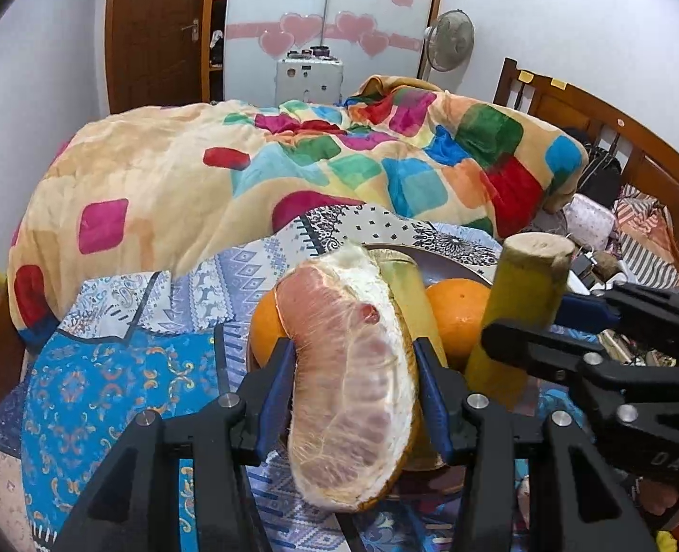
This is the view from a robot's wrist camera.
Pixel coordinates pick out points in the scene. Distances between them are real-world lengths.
straight-line distance the spot at (313,512) to the spot at (230,412):
9.8 centimetres.
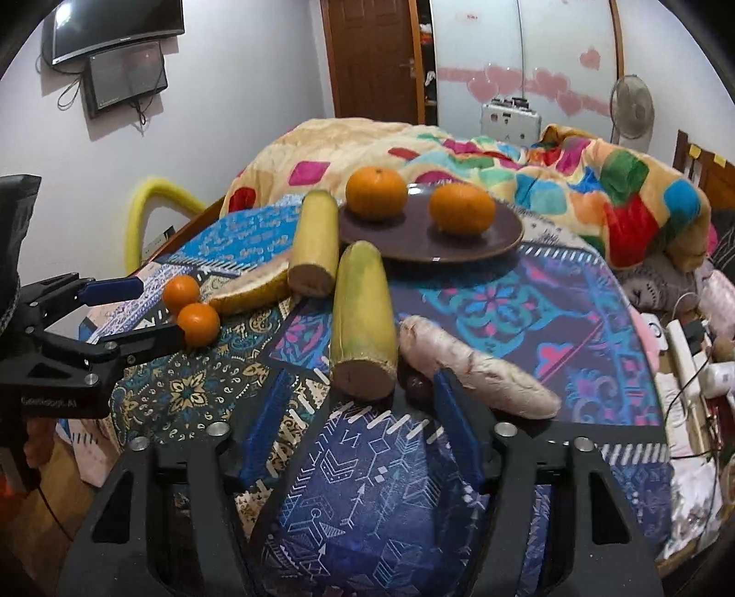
straight-line distance the spot at (443,366) to the spot at (245,387):
11.4 centimetres.
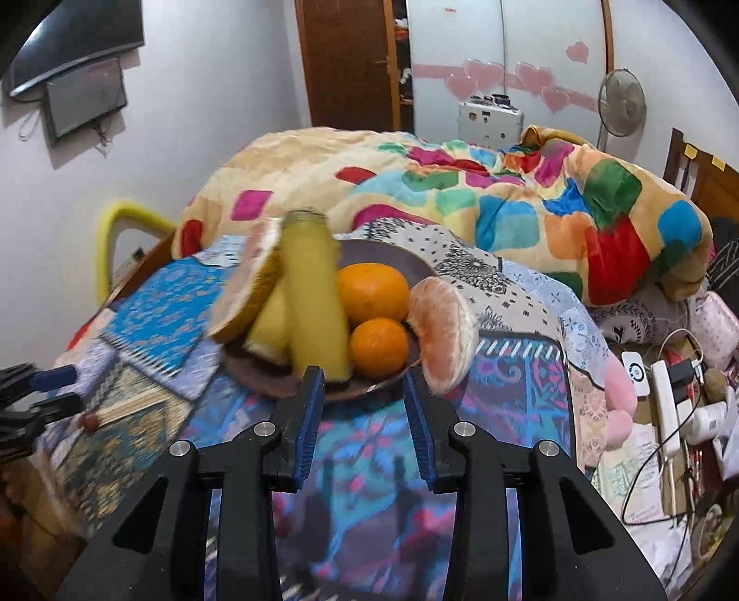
straight-line distance the spot at (340,69) to the spot at (371,319):
269.8 centimetres.
